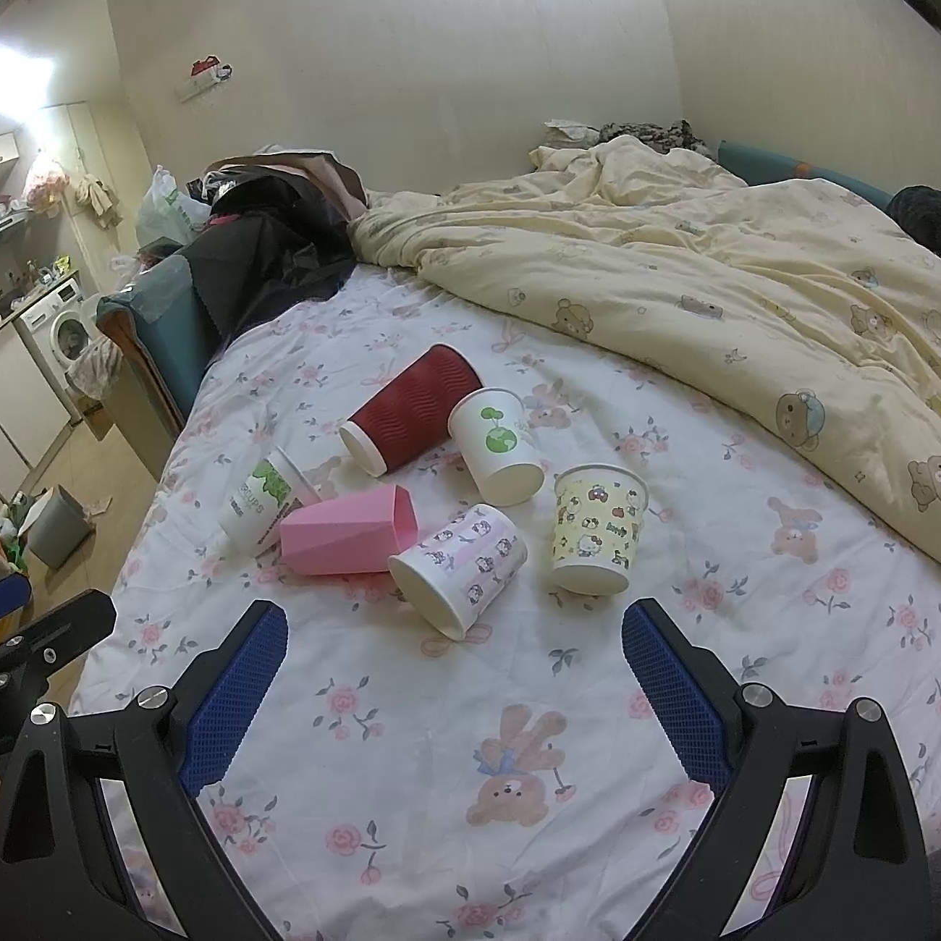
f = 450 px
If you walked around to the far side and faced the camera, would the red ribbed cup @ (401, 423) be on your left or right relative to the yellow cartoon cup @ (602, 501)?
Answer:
Right.
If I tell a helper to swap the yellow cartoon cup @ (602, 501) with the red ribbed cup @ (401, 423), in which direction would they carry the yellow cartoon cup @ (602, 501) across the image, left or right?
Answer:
Left.
